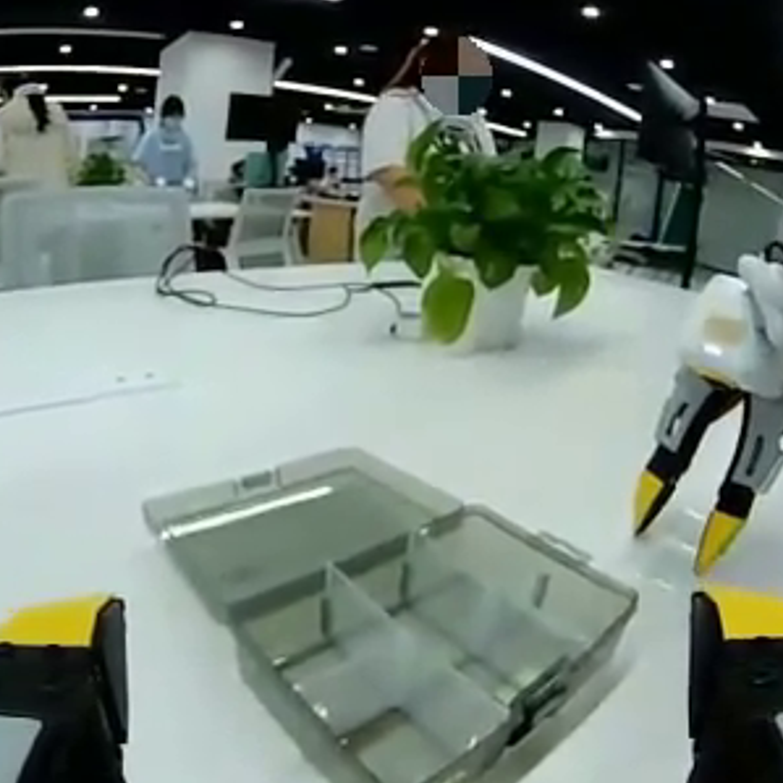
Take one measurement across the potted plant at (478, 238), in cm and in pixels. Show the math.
Actual size: about 29.3 cm
Edges: (377, 217), (587, 262)
Size in the image = sqrt((587 - 377)^2 + (262 - 217)^2) = 215 px
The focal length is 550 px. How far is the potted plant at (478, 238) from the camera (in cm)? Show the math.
Depth = focal length * actual size / size in the image = 550 * 29.3 / 215 = 75.0 cm
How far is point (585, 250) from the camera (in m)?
0.708
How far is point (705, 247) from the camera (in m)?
4.851
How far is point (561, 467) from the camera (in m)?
0.465
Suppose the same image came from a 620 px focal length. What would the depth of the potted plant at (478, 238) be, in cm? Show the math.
Depth = focal length * actual size / size in the image = 620 * 29.3 / 215 = 84.5 cm
